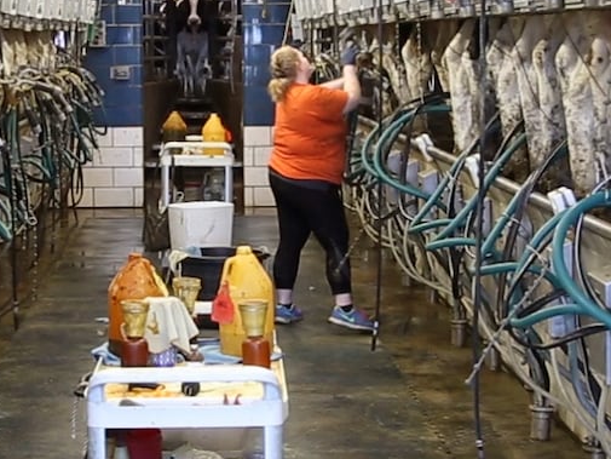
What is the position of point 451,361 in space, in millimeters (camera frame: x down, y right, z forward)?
(568, 625, 6209)

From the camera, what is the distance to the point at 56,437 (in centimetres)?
491

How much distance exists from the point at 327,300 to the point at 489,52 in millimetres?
2143

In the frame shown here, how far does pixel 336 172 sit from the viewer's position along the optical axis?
6800 millimetres

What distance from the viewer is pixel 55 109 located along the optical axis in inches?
367

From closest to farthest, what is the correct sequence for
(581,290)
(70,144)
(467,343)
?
(581,290), (467,343), (70,144)

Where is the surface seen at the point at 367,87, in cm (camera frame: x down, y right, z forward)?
(-93, 40, 932)

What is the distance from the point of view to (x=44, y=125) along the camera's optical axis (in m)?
9.04

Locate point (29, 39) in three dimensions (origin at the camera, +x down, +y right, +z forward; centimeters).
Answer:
(-143, -207, 1050)

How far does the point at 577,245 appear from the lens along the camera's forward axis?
3.80 metres

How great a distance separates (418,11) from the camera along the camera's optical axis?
21.8ft

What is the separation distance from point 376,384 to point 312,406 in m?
0.45

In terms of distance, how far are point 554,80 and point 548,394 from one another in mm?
1205

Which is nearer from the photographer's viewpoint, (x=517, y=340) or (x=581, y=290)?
(x=581, y=290)

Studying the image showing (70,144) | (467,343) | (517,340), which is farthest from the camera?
(70,144)

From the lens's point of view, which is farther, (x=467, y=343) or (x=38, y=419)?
(x=467, y=343)

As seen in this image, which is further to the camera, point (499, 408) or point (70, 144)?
point (70, 144)

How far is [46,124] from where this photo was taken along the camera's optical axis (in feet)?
29.9

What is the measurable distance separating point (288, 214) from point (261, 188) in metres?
5.23

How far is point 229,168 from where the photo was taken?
8.85m

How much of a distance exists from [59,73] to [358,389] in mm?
5255

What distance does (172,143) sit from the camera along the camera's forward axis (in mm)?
9078

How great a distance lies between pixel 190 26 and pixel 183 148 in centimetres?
367
